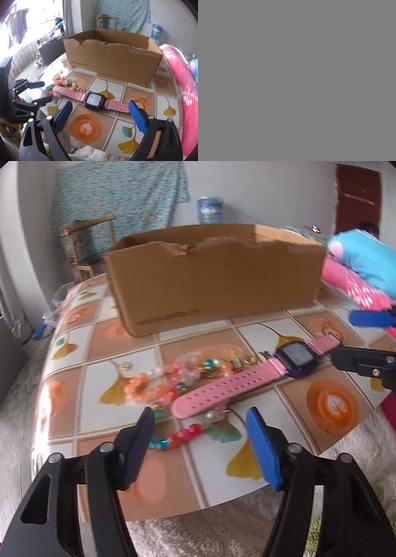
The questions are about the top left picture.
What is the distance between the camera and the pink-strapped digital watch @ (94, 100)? The depth of the pink-strapped digital watch @ (94, 100) is 187 mm.
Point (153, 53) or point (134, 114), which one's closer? Between point (134, 114) and point (153, 53), the one closer to the camera is point (134, 114).
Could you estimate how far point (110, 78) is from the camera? Point (110, 78) has a depth from the camera of 261 mm.
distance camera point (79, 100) The depth of point (79, 100) is 200 mm.
